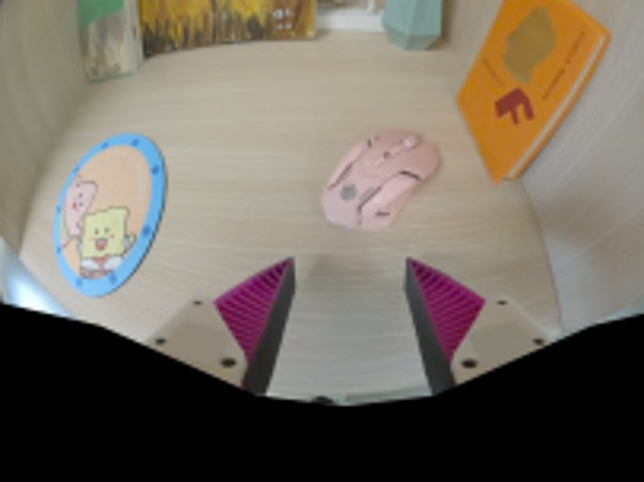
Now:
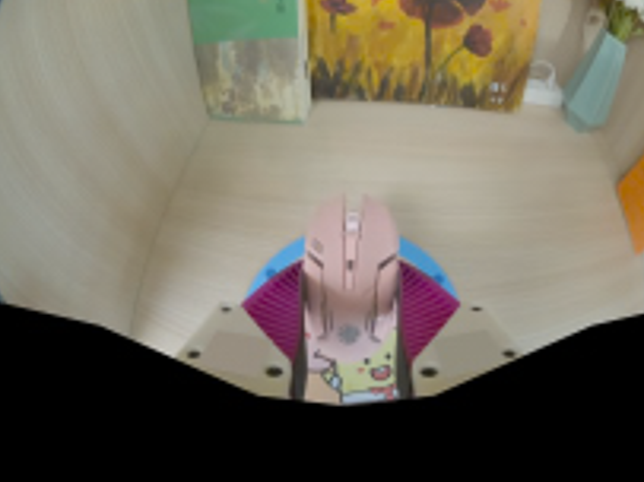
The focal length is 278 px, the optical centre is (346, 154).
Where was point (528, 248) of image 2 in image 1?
[258, 150]
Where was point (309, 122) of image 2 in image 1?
[138, 72]
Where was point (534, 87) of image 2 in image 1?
[349, 14]
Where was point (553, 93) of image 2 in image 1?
[373, 17]
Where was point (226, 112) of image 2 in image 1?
[95, 75]
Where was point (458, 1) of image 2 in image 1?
out of view
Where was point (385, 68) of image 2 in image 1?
[184, 18]
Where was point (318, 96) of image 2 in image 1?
[148, 53]
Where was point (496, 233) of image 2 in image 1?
[226, 134]
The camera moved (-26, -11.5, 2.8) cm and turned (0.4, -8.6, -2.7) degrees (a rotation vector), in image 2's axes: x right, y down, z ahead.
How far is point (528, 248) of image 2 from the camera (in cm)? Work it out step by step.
In image 1: (258, 150)
Lens distortion: too large to triangulate
Depth: about 25.9 cm
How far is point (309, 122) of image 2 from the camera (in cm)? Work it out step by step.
In image 1: (138, 72)
Lens distortion: too large to triangulate
Depth: about 40.6 cm
